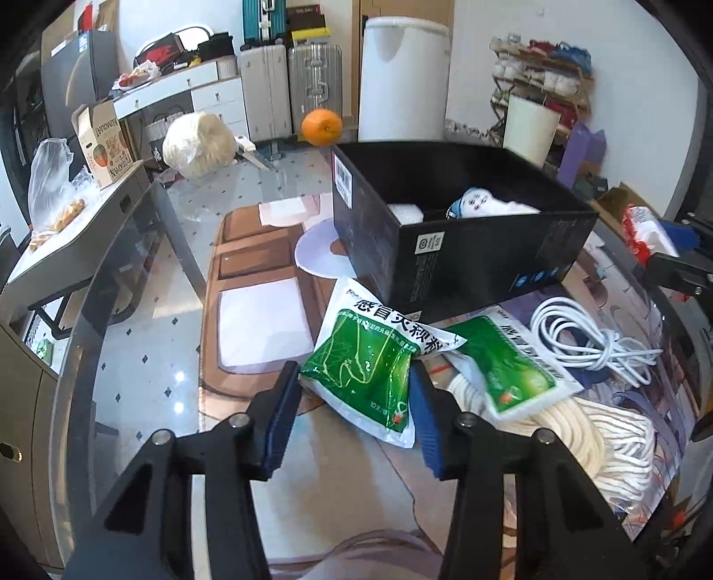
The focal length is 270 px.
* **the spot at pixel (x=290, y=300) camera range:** 17.3 cm
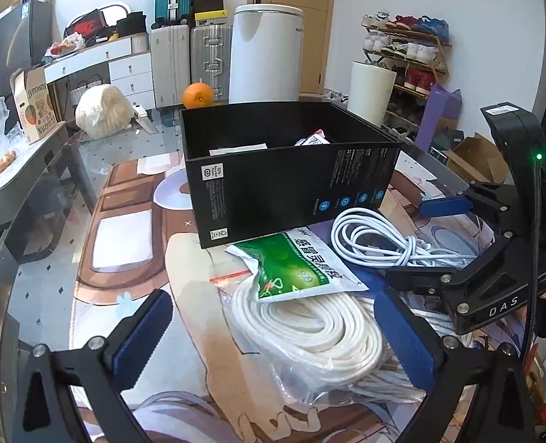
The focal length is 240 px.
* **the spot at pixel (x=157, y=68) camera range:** 138.9 cm
